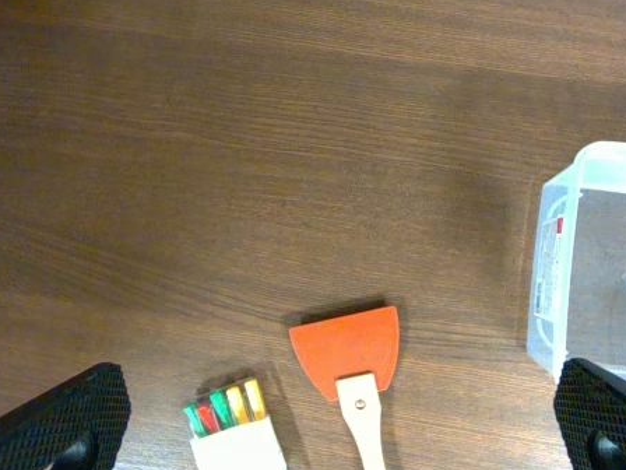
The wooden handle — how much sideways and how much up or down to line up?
right: 1.1 cm and down: 23.3 cm
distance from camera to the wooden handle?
39.8 cm
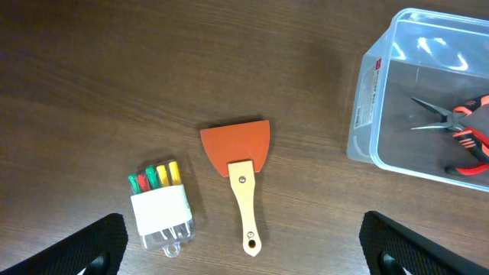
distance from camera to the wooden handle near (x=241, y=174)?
34.3 cm
